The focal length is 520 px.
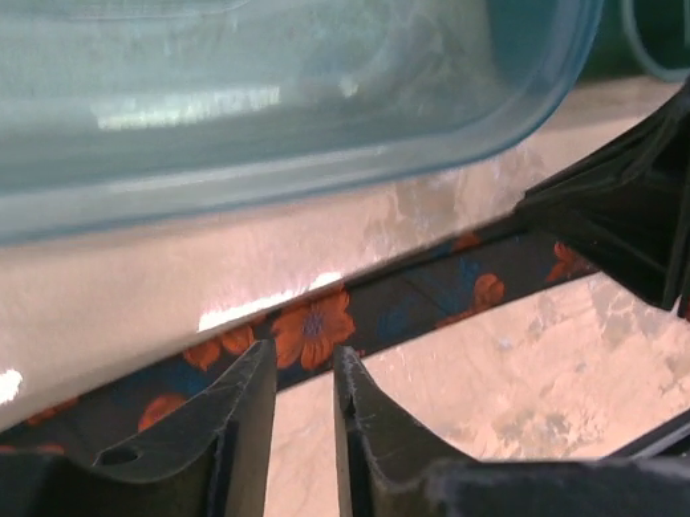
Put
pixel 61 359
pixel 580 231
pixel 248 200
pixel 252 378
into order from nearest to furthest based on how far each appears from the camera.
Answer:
1. pixel 252 378
2. pixel 248 200
3. pixel 61 359
4. pixel 580 231

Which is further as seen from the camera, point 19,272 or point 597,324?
point 597,324

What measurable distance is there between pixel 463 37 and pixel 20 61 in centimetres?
20.0

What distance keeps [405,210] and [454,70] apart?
0.248 ft

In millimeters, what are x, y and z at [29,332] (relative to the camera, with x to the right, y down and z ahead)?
(-121, 28, 194)

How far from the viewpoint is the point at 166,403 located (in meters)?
0.20

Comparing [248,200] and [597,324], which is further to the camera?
[597,324]

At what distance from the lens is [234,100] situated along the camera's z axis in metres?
0.22

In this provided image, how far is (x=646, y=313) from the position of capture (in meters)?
0.35

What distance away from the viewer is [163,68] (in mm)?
206

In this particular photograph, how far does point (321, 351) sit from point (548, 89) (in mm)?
141

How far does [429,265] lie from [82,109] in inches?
6.60

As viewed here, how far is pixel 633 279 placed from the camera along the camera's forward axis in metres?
0.22

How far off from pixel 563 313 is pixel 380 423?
0.870ft

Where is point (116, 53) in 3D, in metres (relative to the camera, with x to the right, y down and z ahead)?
(-0.088, -0.079, 0.198)

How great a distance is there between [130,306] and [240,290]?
46 mm

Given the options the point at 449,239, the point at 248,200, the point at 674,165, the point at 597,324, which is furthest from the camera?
the point at 597,324

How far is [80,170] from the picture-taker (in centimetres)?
19.6

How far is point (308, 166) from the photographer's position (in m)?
0.16

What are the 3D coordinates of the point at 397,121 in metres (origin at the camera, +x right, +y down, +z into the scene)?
(0.025, -0.067, 0.254)

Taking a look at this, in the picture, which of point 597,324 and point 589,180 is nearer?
point 589,180

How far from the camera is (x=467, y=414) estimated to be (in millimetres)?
294

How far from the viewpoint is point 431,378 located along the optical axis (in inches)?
11.02
